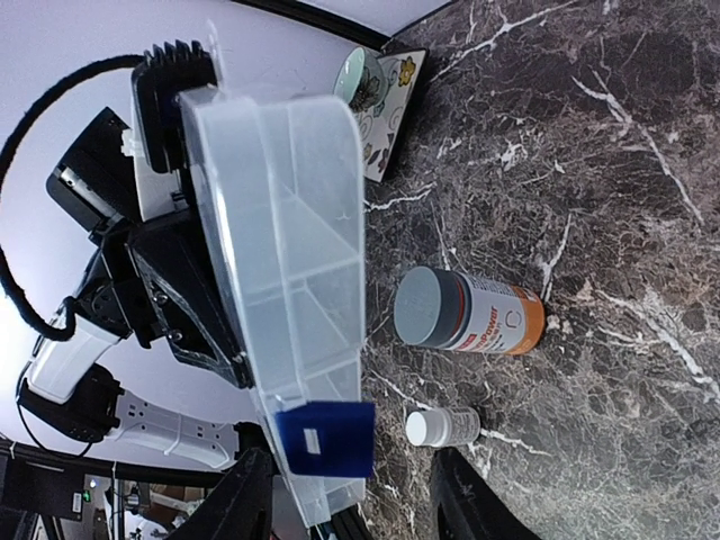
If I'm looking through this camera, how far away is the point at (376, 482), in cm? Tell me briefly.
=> Depth: 42 centimetres.
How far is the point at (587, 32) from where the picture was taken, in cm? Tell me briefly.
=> 24 centimetres.
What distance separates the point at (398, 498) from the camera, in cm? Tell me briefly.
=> 38 centimetres from the camera.
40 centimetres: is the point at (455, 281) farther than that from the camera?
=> No.
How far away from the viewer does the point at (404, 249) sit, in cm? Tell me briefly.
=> About 47 centimetres from the camera.
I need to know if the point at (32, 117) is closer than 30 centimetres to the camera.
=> Yes.
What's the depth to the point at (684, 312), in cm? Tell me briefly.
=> Approximately 17 centimetres.
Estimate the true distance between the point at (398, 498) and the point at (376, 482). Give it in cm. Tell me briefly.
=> Roughly 5 centimetres in a straight line.
